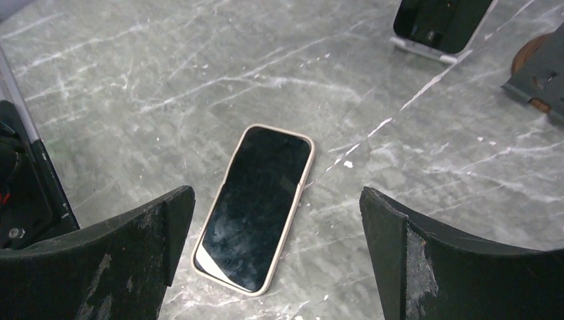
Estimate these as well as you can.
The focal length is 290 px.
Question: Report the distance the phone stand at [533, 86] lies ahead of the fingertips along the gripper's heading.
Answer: 13.2 cm

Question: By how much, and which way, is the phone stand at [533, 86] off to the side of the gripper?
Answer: 22.5 cm right

